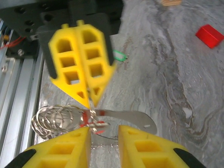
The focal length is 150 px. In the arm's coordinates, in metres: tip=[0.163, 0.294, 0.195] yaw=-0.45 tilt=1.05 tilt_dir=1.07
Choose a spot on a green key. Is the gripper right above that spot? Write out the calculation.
Green key: at (118, 56)
Going straight down, the gripper lands at: (96, 160)
Offset right in the picture ≈ 0.051 m
Offset up in the picture ≈ 0.220 m
Picture right, in the arm's axes = (cos(yaw), sin(yaw)) = (cos(-0.45), sin(-0.45)) = (0.900, -0.435)
Picture up, in the arm's axes = (-sin(yaw), cos(yaw)) = (0.435, 0.900)
Move = offset right * picture right + offset up * picture up = 0.051 * (0.900, -0.435) + 0.220 * (0.435, 0.900) = (0.142, 0.176) m
New position = tip + move = (0.163, 0.294) + (0.142, 0.176) = (0.305, 0.470) m
Distance to move = sqrt(0.142^2 + 0.176^2) = 0.226 m
Lined up (within 0.02 m)? 0.226 >= 0.02, so no
